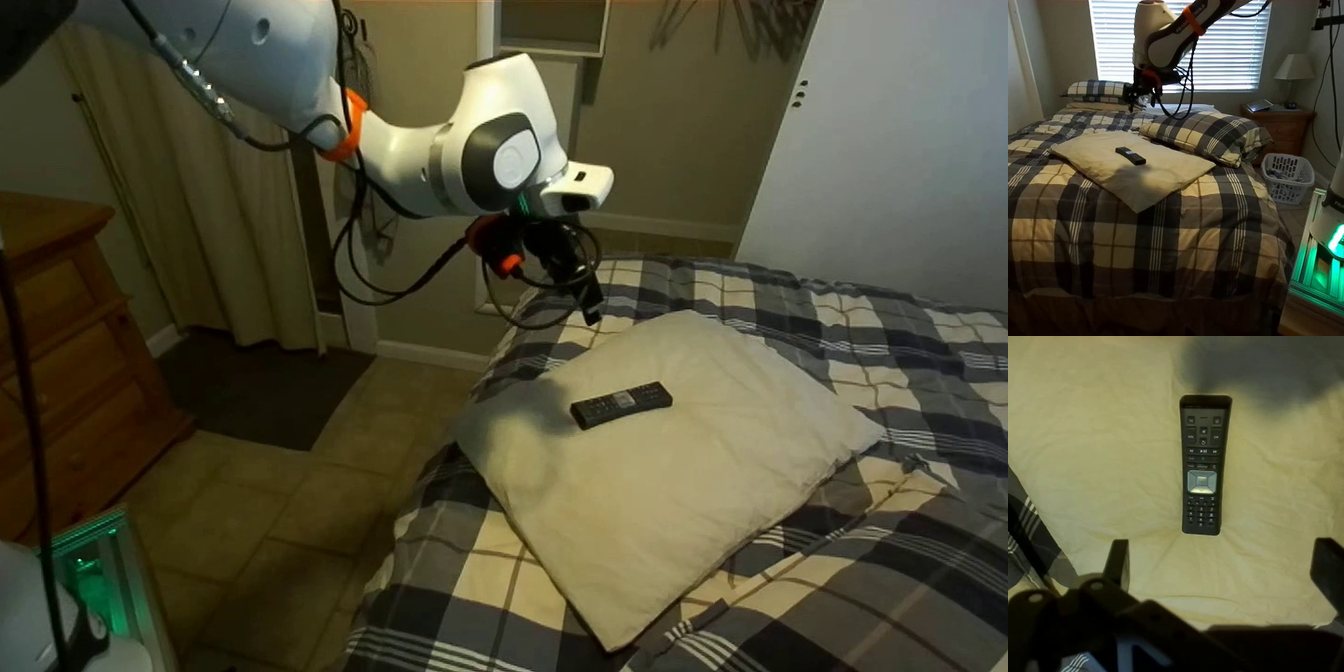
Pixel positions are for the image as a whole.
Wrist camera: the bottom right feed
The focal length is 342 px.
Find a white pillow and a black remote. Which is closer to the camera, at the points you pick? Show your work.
White pillow: at (1143, 476), depth ≈ 41.5 cm
Black remote: at (1201, 462), depth ≈ 36.5 cm
Depths: 36.5 < 41.5
Closer: black remote
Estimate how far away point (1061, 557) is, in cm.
65.3
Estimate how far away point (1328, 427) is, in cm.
36.3
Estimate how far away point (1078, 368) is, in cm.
35.3
